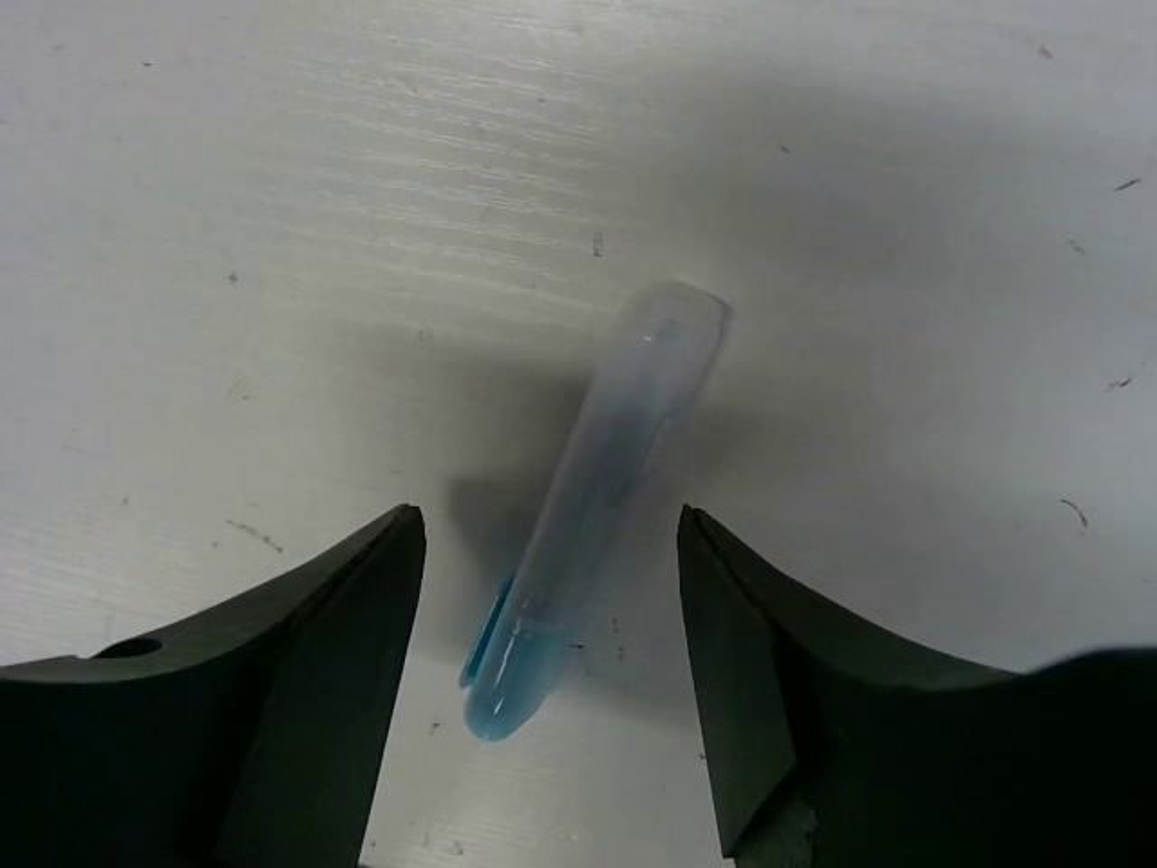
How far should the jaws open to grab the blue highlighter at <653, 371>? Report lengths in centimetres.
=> 2.0 centimetres.
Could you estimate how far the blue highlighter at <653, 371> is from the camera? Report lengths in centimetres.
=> 14.3 centimetres.
